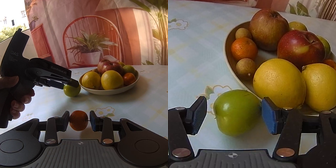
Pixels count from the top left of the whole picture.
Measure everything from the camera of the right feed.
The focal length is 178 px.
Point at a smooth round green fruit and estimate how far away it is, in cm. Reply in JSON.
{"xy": [237, 111], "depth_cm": 13.8}
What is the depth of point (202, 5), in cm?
36.9
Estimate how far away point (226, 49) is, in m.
0.229
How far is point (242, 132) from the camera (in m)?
0.142
